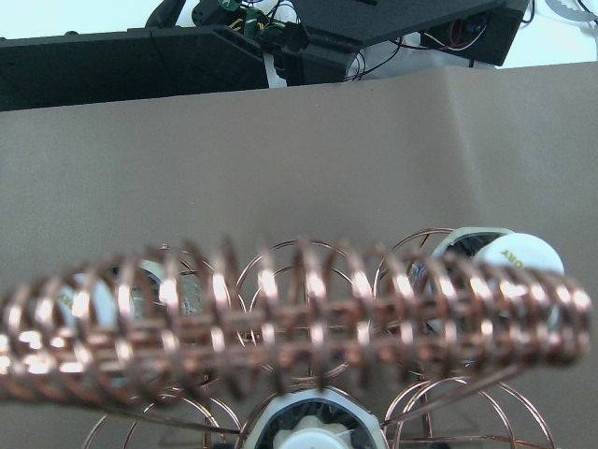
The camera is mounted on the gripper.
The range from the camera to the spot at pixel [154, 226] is 0.413 m.
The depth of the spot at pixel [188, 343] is 0.134 m.
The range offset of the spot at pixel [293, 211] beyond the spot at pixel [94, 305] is 0.251 m.
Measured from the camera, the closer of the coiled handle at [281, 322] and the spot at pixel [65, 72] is the coiled handle at [281, 322].
